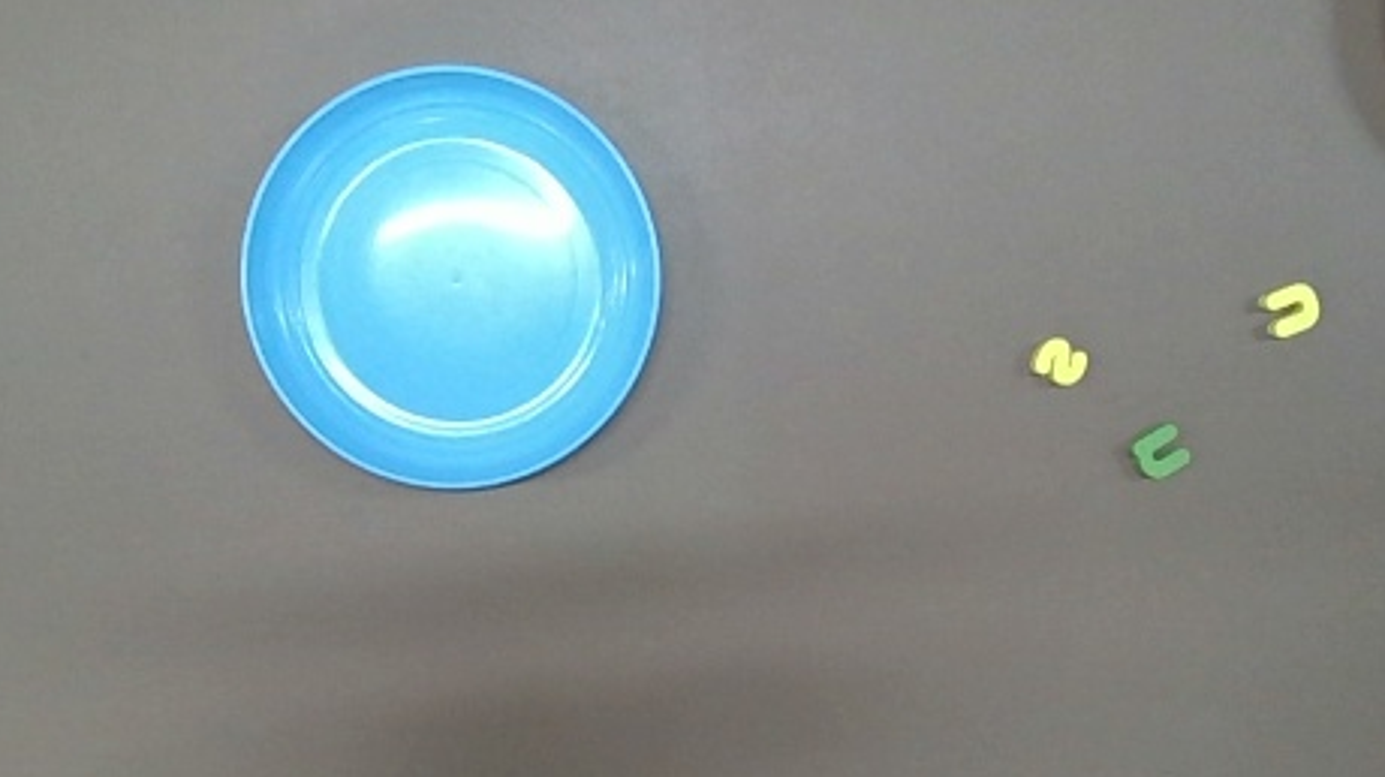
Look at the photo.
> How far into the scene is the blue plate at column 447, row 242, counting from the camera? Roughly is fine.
Depth: 0.57 m.
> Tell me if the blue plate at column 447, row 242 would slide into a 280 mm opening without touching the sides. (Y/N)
Y
